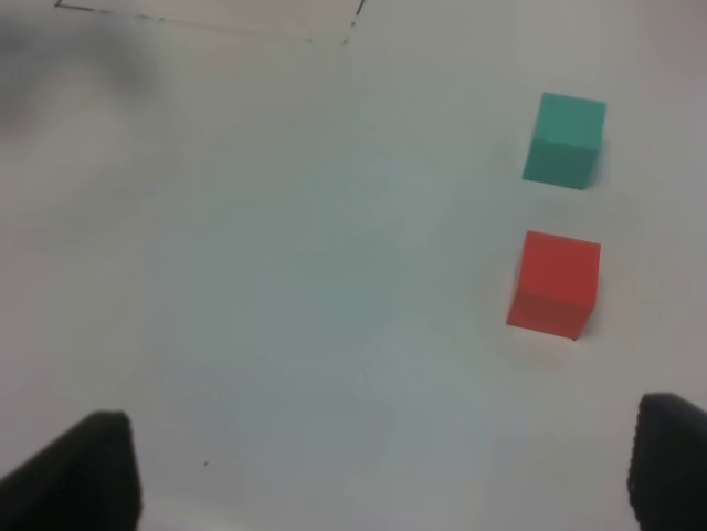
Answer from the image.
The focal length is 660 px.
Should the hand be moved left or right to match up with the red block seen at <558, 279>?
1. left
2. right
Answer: 2.
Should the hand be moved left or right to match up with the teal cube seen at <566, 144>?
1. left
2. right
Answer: 2.
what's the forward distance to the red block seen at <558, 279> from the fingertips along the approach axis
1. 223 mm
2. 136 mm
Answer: 1.
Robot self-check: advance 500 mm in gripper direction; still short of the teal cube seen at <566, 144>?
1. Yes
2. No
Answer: 2.
